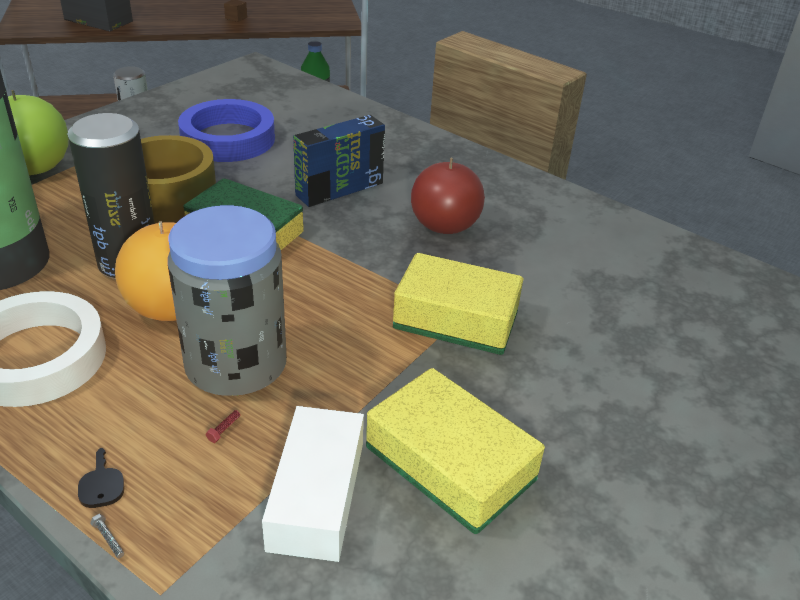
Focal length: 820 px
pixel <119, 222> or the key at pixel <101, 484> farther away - pixel <119, 222>
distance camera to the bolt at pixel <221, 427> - 56.7 centimetres
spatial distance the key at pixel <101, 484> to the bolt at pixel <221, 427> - 8.5 centimetres
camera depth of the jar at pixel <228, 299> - 53.8 centimetres
